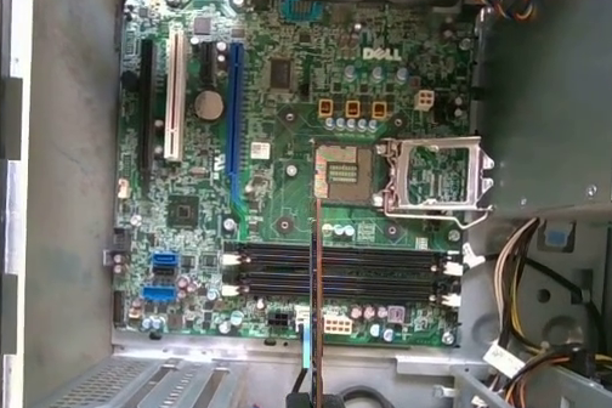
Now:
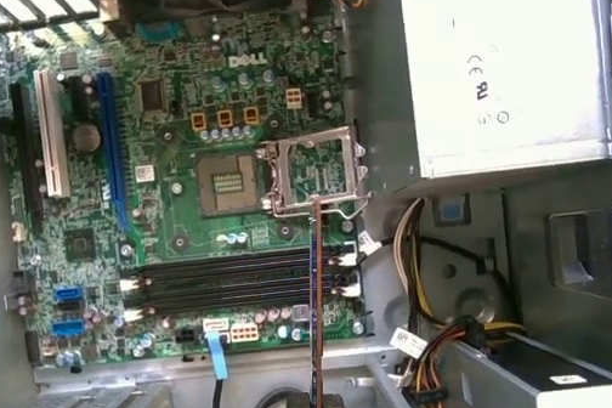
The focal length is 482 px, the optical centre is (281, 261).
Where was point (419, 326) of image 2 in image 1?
[507, 345]
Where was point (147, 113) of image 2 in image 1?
[273, 90]
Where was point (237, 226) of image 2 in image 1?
[344, 218]
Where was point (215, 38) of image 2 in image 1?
[357, 27]
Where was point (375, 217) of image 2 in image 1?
[480, 232]
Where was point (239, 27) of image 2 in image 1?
[379, 20]
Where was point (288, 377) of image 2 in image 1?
[368, 376]
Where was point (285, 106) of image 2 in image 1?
[413, 106]
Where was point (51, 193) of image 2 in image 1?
[167, 155]
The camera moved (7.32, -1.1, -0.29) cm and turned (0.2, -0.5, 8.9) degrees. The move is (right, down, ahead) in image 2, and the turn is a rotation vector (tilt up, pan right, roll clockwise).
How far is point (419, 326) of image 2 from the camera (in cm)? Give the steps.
In image 1: (507, 345)
Lens distortion: small
Corrected for the turn = (507, 345) rotated by (-0.2, 0.5, -8.9) degrees = (523, 311)
Shift in x = 523 − 419 = 104 px
Pixels from centre = 523 − 281 = 242 px
Depth = (focal length × move right − pixels from centre × move ahead) ÷ shift = (482 × 7.32 − 242 × (-0.29)) ÷ 104 = (3528.24 − (-70.18)) ÷ 104 = 3598.42 ÷ 104 = 34.6 cm
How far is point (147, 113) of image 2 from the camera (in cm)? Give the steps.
In image 1: (273, 90)
Lens distortion: small
Corrected for the turn = (273, 90) rotated by (-0.2, 0.5, -8.9) degrees = (251, 95)
Shift in x = 251 − 147 = 104 px
Pixels from centre = 251 − 281 = -30 px
Depth = (focal length × move right − pixels from centre × move ahead) ÷ shift = (482 × 7.32 − (-30) × (-0.29)) ÷ 104 = (3528.24 − 8.7) ÷ 104 = 3519.54 ÷ 104 = 33.8 cm
